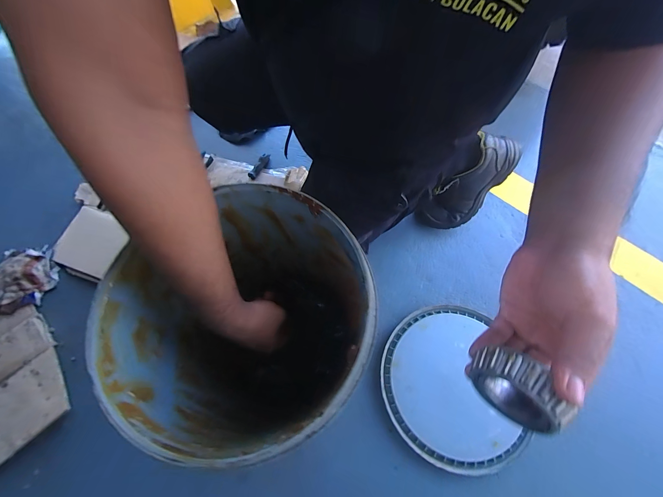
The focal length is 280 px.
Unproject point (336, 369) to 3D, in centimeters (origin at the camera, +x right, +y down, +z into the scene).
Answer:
(1.1, 24.0, 55.3)

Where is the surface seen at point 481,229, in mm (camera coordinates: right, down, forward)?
(403, -52, 750)

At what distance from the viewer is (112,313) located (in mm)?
324

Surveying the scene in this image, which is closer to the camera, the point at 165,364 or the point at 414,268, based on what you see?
the point at 165,364

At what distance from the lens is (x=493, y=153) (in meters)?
0.60

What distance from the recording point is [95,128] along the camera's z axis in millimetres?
183

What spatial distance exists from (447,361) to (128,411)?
567 mm

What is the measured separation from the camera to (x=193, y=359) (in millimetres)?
452

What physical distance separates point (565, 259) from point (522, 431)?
0.52 m

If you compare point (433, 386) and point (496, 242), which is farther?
point (496, 242)

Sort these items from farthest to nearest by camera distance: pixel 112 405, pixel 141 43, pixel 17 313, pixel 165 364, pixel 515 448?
pixel 17 313
pixel 515 448
pixel 165 364
pixel 112 405
pixel 141 43

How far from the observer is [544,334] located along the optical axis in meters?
0.25

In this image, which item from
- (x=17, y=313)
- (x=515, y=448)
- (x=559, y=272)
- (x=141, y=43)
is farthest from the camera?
(x=17, y=313)

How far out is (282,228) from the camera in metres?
0.44

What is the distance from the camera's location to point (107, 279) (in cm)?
31.9

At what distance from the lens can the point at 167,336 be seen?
1.347ft

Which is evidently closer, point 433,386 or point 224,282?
point 224,282

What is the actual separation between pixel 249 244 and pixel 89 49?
1.142 ft

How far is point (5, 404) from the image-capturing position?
2.034 ft

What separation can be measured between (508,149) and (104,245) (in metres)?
1.05

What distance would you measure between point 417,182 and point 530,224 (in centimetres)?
23.3

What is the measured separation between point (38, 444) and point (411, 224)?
97.1cm

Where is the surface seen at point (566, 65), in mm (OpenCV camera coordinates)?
(243, -190, 290)
